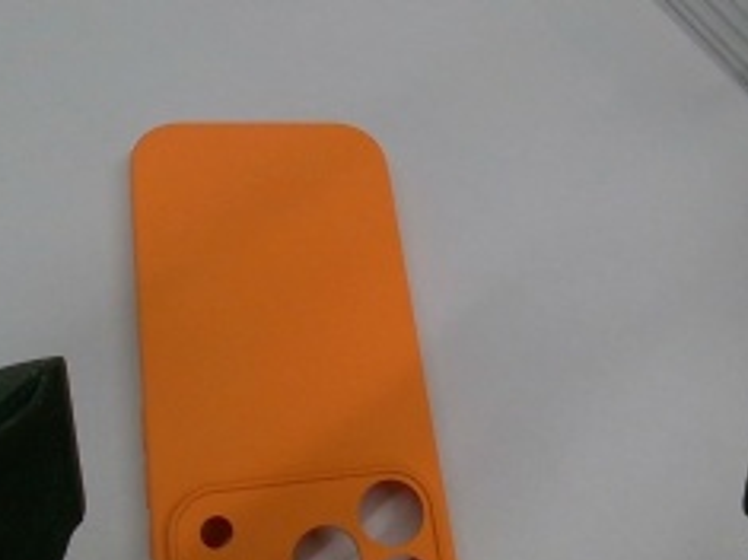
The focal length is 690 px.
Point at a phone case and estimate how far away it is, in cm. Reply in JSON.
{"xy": [284, 383], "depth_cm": 18.3}
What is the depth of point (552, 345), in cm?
21.6
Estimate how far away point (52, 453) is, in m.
0.076
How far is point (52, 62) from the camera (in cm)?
20.9
